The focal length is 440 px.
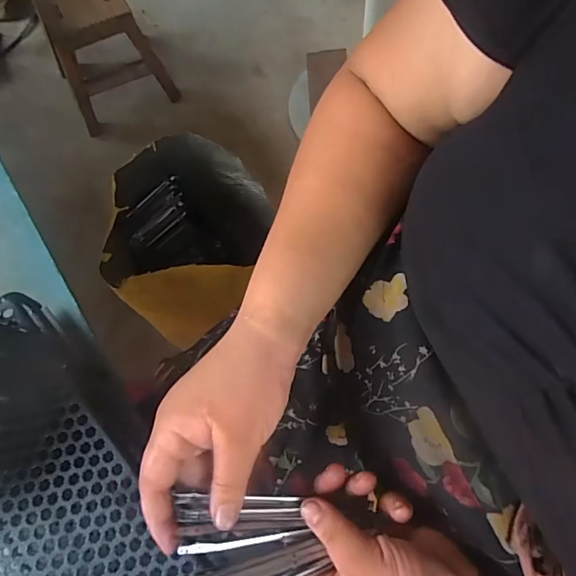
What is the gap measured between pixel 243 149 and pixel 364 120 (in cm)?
82.8

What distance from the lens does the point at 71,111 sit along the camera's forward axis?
1066mm

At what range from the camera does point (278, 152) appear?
3.567 feet

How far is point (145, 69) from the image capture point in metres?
1.02

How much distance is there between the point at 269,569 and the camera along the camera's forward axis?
280 millimetres

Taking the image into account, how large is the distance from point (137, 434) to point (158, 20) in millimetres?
1220

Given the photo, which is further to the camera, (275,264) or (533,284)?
(275,264)

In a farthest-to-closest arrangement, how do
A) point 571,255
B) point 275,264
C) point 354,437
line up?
point 354,437, point 275,264, point 571,255

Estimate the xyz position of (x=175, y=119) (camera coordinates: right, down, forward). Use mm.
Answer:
(-280, -421, 1088)

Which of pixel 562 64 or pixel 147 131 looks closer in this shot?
pixel 562 64

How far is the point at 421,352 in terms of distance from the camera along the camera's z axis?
285 millimetres

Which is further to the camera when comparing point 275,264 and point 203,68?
point 203,68

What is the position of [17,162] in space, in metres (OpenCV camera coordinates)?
(-0.631, -0.294, 1.041)

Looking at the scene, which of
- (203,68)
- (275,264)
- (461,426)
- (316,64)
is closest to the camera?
(461,426)

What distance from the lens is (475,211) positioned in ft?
0.71

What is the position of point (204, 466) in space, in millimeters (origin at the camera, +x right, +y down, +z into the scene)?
(-53, 114, 293)

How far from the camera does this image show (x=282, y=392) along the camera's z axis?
28.2 centimetres

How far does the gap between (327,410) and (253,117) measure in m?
0.88

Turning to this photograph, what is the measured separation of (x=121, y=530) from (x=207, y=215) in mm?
629

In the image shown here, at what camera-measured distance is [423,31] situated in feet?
0.79

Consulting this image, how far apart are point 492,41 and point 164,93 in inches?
44.00

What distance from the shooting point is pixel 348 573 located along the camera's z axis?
264 millimetres

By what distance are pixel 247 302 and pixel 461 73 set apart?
18.7 cm
